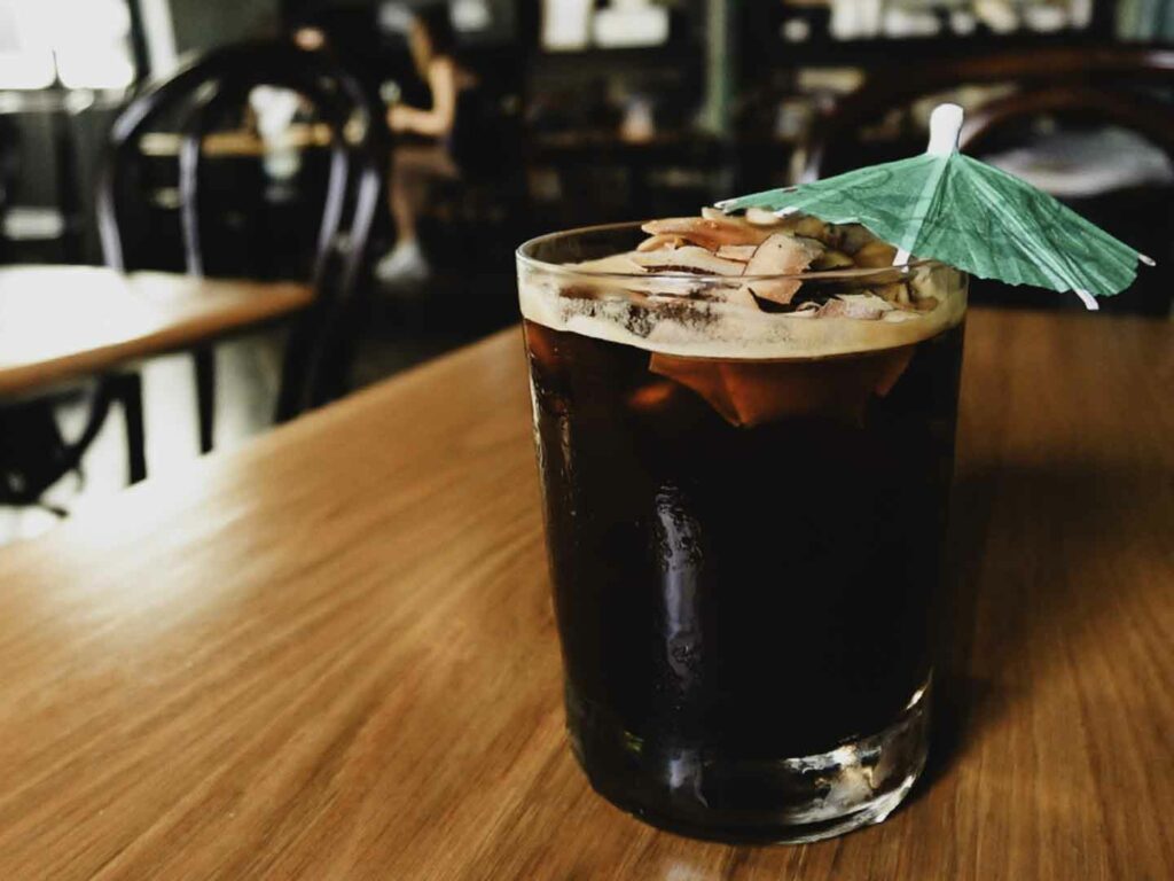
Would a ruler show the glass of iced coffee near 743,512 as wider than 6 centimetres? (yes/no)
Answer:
yes
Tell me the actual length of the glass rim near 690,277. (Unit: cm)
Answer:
about 8.1 centimetres
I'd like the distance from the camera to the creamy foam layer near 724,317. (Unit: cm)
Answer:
about 29.1 centimetres
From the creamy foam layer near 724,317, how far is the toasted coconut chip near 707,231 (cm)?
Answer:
about 3.1 centimetres
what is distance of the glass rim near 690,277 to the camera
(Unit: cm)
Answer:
about 28.9 centimetres
